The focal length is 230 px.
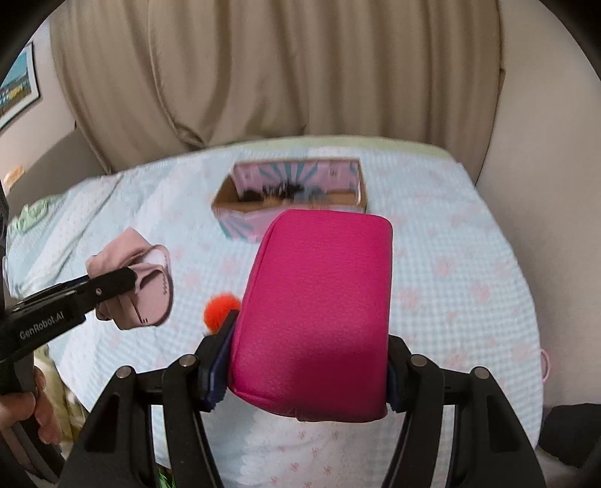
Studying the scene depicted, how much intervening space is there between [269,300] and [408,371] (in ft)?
0.198

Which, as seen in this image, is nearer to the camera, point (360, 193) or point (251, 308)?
point (251, 308)

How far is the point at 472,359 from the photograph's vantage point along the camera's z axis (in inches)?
10.23

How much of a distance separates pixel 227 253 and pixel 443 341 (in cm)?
43.1

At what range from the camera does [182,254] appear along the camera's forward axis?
47.4 centimetres

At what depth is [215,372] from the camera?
0.070m

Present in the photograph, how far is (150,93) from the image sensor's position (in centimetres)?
65.1

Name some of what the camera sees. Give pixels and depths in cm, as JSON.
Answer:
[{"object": "bed", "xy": [469, 282], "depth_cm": 34.5}, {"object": "orange pompom", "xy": [220, 306], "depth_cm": 33.6}, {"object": "magenta zip pouch", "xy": [319, 300], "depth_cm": 8.7}]

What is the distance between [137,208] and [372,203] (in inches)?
28.80

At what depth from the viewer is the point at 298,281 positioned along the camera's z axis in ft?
0.302

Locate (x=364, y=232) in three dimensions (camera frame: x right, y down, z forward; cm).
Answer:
(2.9, -1.0, 10.1)

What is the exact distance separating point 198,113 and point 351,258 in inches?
35.67

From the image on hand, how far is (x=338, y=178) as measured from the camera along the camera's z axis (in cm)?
49.5

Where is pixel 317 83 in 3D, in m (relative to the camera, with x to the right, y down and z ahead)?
(0.062, -0.608, 0.657)

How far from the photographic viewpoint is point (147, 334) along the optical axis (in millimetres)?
355

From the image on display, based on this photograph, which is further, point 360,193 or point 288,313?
point 360,193

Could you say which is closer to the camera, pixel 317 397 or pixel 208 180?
pixel 317 397

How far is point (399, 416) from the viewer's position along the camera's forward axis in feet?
0.773
